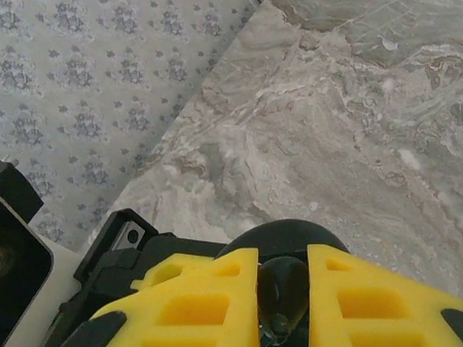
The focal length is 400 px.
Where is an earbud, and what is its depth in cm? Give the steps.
Position in the image: (284, 301)
Edge pixels: (283, 257), (283, 342)
Size in the image = 342 - 257 = 85 px
Physical size ≈ 1.7 cm
Distance = focal length · physical size / size in the image = 400 · 1.7 / 85 = 8.0 cm
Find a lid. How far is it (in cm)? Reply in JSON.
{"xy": [282, 231], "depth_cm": 11.3}
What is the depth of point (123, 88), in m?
0.696
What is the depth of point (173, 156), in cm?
64.6
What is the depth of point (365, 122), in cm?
47.2
